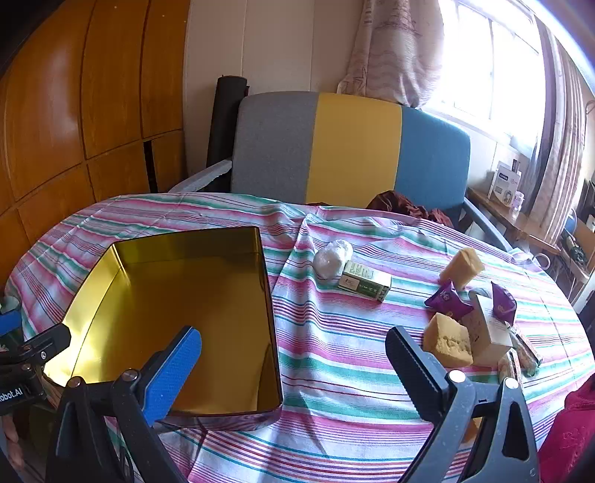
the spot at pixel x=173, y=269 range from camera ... 0.34 meters
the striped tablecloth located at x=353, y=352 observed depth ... 0.24 meters
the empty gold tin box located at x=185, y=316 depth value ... 0.27 meters
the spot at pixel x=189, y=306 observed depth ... 0.29 meters
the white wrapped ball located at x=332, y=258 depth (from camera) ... 0.34 meters
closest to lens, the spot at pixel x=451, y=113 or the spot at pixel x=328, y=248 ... the spot at pixel x=328, y=248
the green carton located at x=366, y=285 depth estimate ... 0.31 meters
